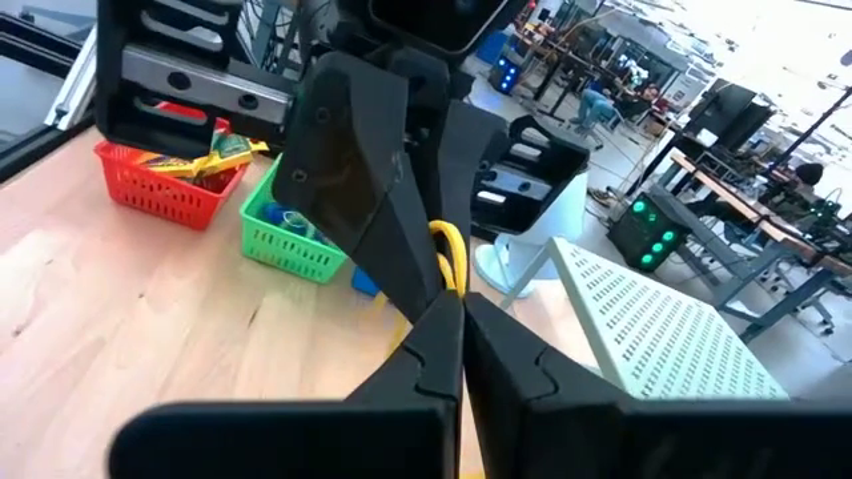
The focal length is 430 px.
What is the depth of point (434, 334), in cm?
7.9
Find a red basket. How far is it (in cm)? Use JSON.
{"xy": [176, 200], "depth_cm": 40.9}
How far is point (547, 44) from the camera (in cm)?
498.3
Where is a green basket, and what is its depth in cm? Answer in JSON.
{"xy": [276, 246], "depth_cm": 42.2}
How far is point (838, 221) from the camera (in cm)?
283.7
